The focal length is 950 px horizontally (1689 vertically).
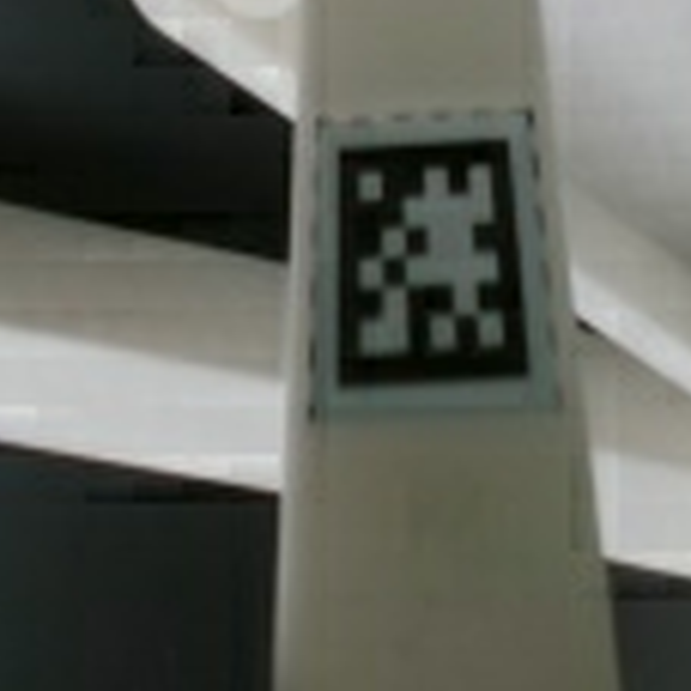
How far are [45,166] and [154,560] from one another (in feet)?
0.26

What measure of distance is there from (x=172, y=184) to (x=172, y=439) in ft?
0.12

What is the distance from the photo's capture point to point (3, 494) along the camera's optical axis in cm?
28.9

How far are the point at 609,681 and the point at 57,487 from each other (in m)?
0.23

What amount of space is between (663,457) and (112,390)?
5.58 inches

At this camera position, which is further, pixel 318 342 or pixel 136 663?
pixel 136 663

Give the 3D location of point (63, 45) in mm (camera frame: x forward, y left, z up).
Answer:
(239, 70, 42)

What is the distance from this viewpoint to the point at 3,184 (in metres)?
0.25

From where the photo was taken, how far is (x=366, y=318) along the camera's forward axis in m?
0.09

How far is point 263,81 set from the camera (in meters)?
0.21

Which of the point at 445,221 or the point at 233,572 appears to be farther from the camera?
the point at 233,572

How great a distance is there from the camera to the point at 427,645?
79 millimetres

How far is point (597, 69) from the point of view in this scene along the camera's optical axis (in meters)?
0.23

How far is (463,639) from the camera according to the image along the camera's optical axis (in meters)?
0.08

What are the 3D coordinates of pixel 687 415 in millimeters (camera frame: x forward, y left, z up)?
(254, -92, -11)

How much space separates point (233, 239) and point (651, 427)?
11.5cm

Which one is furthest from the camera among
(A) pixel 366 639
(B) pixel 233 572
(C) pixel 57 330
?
(B) pixel 233 572

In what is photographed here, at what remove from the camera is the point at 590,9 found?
0.23 m

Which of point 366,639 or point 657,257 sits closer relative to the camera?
point 366,639

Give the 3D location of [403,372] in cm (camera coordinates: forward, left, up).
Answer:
(8.7, -0.5, -0.1)

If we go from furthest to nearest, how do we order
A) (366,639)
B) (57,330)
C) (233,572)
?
(233,572), (57,330), (366,639)

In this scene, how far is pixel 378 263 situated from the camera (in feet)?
0.30
